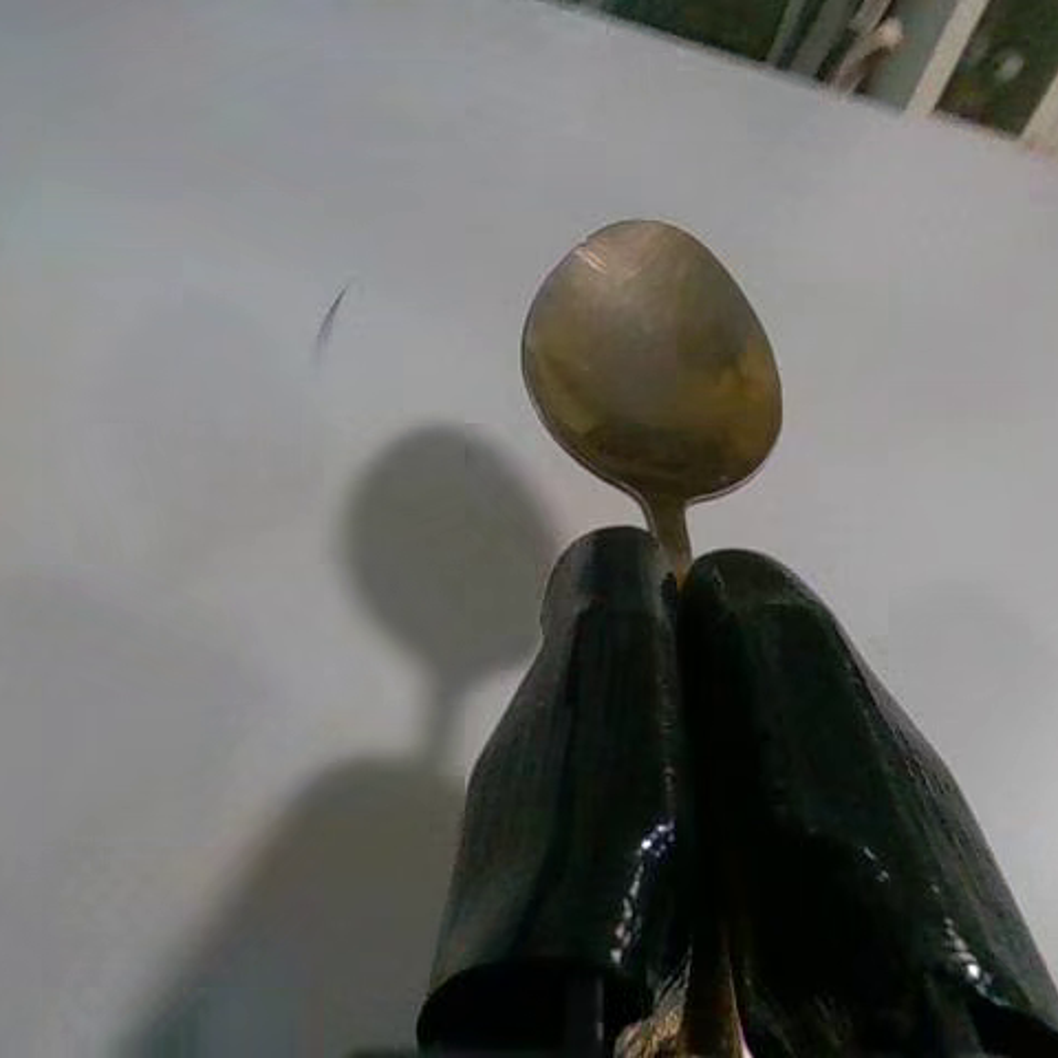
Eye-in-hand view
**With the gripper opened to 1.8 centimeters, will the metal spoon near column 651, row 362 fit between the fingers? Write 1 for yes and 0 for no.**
0

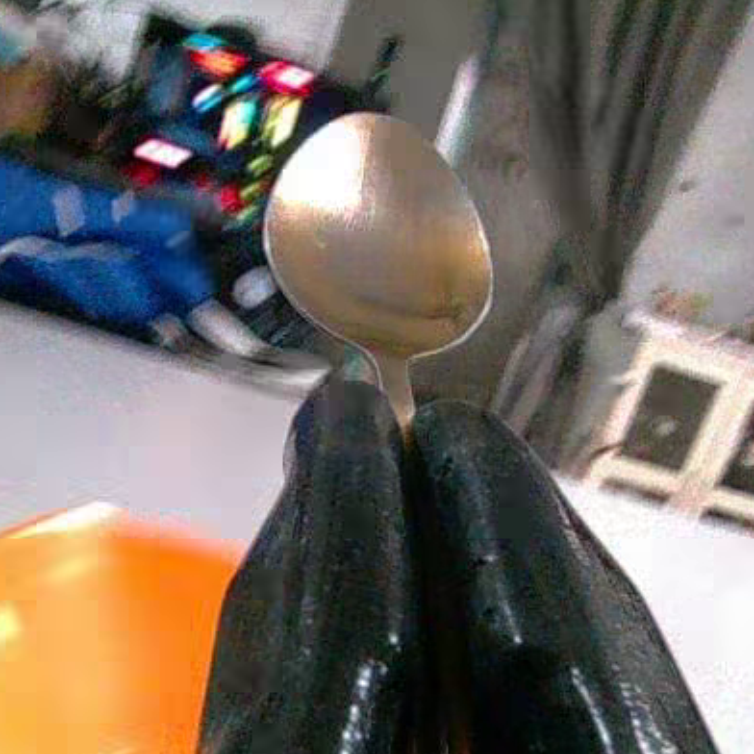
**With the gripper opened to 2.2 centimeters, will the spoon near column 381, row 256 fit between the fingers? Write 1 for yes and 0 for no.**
0

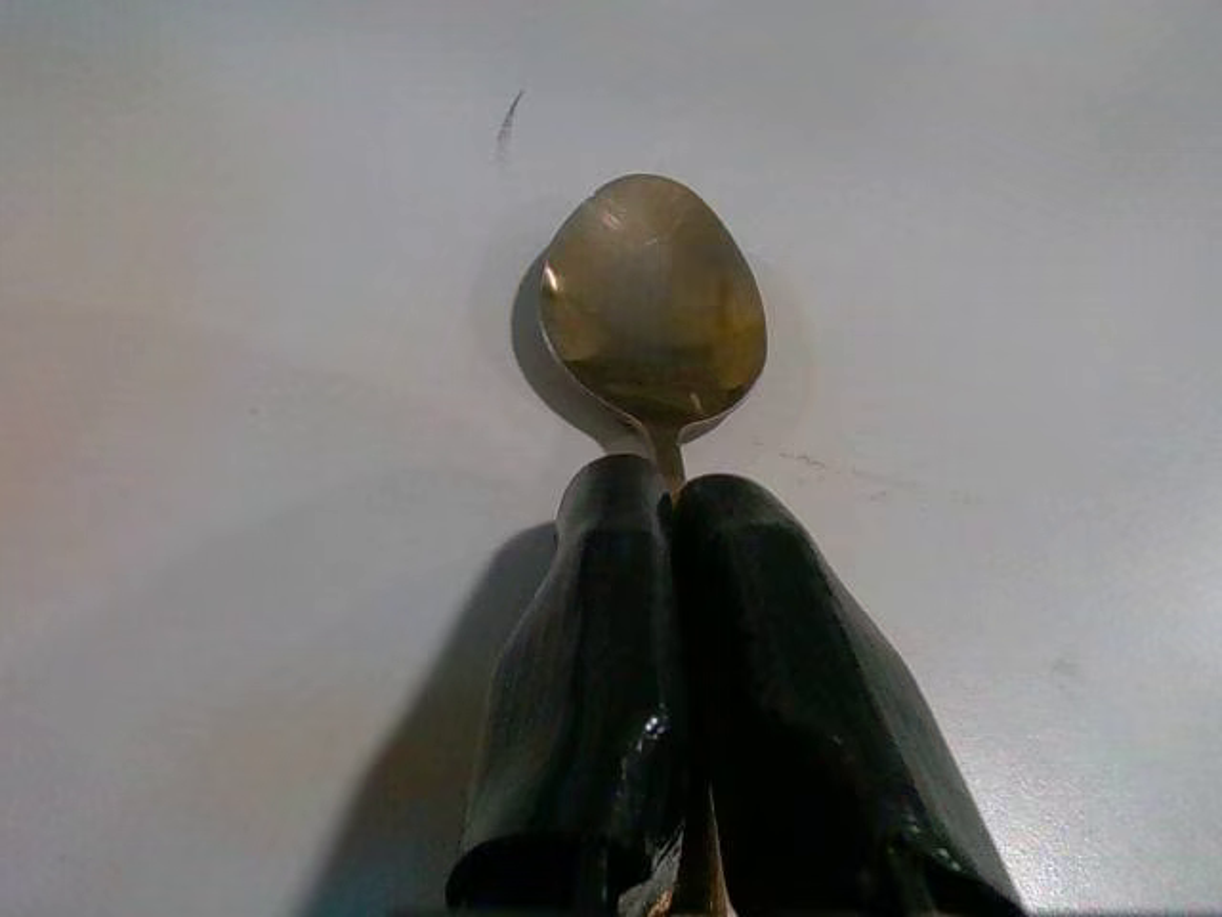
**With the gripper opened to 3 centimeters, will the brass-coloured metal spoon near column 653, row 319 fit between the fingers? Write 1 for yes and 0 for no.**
0

